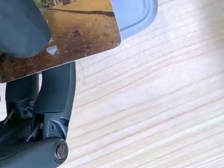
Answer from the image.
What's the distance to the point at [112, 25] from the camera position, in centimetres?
15.4 cm.
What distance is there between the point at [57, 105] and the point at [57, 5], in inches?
1.8 in.
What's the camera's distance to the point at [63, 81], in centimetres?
15.0 cm.
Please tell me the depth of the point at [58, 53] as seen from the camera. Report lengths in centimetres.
15.0 cm.
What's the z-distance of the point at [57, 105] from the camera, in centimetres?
14.7 cm.
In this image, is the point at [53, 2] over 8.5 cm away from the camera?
Yes.
